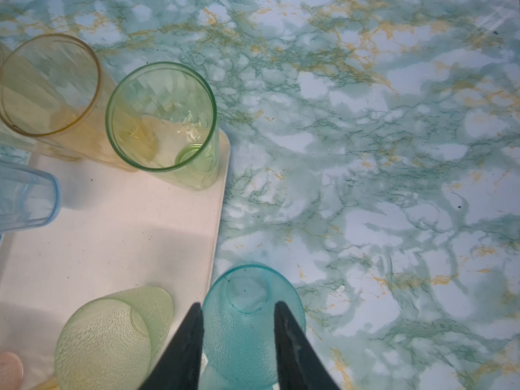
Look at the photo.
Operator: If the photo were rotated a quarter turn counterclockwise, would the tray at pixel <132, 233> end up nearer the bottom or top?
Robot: bottom
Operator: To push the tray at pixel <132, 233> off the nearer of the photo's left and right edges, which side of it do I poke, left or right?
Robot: right
